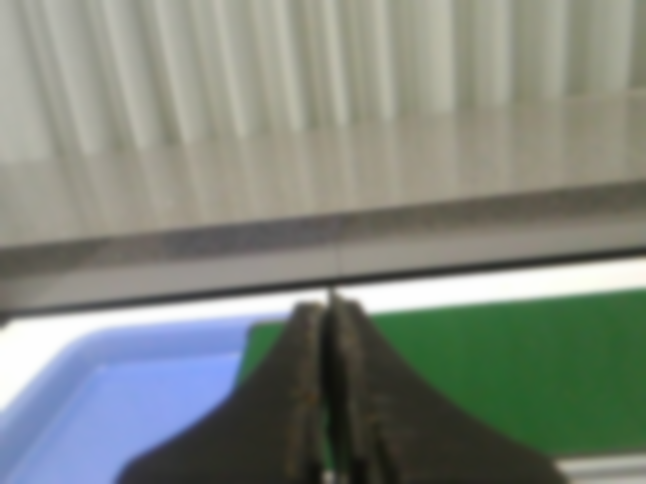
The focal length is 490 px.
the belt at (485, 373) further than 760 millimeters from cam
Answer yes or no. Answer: No.
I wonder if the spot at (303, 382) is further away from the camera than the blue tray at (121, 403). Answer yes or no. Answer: No.
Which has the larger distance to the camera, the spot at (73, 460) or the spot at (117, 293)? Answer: The spot at (117, 293).
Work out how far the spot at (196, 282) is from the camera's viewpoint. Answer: Around 603 millimeters.
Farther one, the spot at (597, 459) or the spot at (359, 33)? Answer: The spot at (359, 33).
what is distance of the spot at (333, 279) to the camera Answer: Around 598 millimeters.
